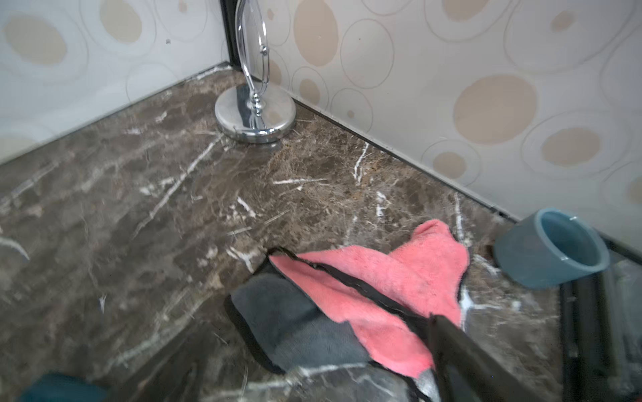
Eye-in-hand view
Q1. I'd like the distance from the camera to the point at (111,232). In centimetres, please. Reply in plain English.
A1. The range from the camera to the point at (111,232) is 27 cm.

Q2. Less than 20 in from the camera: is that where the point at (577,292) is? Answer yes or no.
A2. yes

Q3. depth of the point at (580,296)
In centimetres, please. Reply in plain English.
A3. The distance between the lens and the point at (580,296) is 30 cm.

